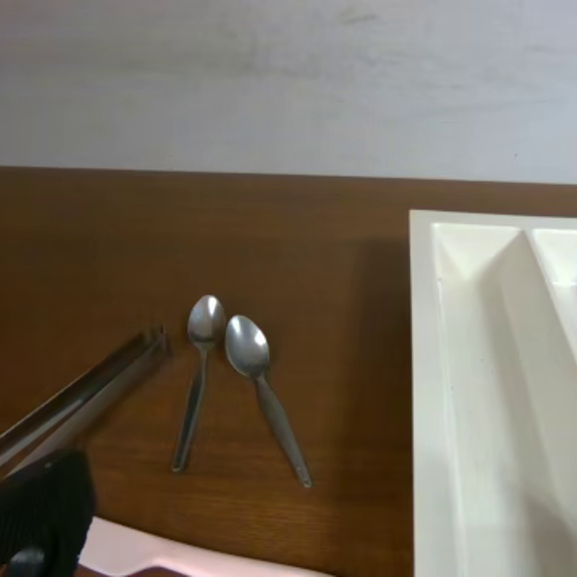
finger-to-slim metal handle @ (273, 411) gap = 23.5 cm
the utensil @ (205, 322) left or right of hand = left
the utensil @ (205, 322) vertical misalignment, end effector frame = down 11.5 cm
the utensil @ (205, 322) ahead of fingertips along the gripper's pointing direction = 25.7 cm
